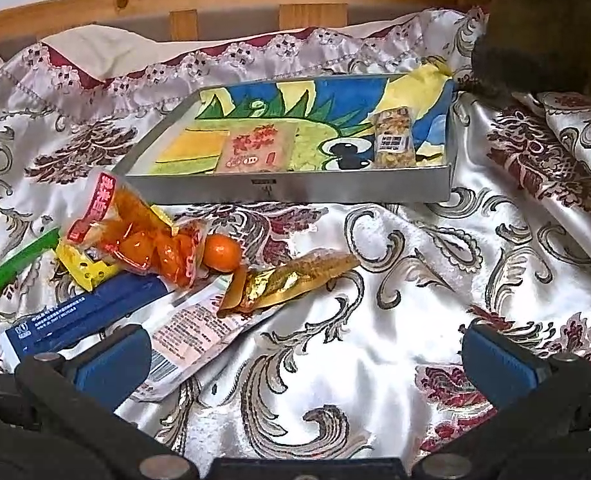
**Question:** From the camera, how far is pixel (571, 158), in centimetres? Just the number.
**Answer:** 40.5

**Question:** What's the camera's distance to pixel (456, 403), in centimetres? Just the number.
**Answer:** 24.1

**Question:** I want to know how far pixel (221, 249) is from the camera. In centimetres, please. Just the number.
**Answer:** 37.6

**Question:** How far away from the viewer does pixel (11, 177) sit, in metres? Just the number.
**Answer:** 0.542

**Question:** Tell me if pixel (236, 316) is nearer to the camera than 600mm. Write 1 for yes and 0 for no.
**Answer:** 1

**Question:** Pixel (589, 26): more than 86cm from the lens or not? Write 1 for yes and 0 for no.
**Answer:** 0

